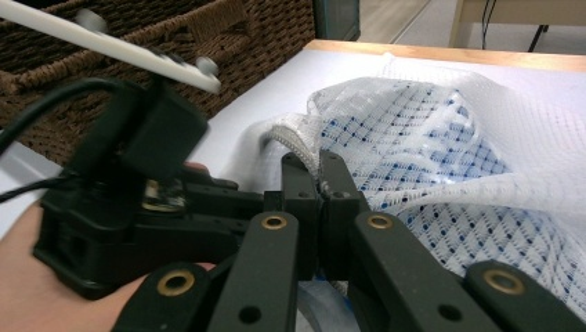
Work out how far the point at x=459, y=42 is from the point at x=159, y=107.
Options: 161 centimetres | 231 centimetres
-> 161 centimetres
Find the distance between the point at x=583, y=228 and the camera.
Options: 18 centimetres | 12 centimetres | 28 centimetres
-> 18 centimetres
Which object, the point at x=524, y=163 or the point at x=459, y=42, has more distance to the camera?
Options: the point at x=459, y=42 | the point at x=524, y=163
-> the point at x=459, y=42
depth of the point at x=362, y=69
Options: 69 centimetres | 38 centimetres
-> 38 centimetres
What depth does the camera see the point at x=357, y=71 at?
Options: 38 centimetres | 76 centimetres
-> 38 centimetres
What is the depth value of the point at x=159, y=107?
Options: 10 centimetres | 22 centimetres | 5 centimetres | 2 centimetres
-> 10 centimetres
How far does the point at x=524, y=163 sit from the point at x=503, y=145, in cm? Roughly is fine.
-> 2 centimetres
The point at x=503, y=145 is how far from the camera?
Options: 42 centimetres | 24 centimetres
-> 24 centimetres
